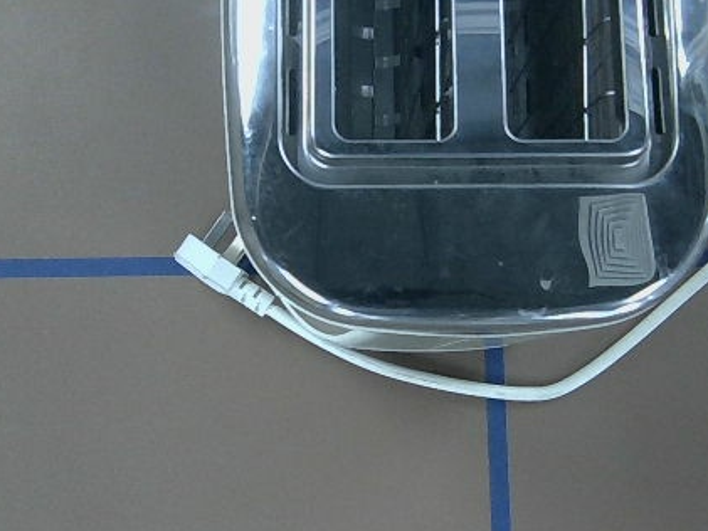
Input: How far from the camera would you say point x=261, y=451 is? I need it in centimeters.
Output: 40.6 centimeters
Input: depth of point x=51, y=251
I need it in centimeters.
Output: 42.0 centimeters
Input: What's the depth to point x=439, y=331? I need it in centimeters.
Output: 23.9 centimeters
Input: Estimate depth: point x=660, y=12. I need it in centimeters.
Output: 25.3 centimeters
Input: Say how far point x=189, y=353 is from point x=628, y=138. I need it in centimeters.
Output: 25.6 centimeters
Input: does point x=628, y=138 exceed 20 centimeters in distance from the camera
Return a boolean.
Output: true
